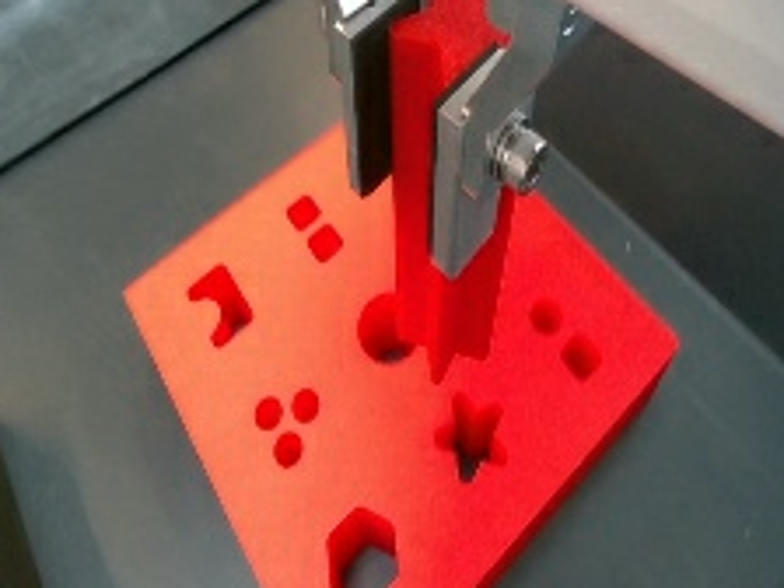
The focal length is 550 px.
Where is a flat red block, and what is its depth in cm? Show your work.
Position in the image: (565, 432)
Opposite edges: (234, 205), (530, 531)
Size in pixels = sqrt((530 - 234)^2 + (531 - 205)^2) = 440 px
Physical size ≈ 23.0 cm
Distance = focal length * physical size / size in pixels = 550 * 23.0 / 440 = 28.8 cm
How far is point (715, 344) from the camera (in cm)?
34.6
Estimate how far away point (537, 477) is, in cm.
26.6
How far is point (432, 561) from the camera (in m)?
0.253
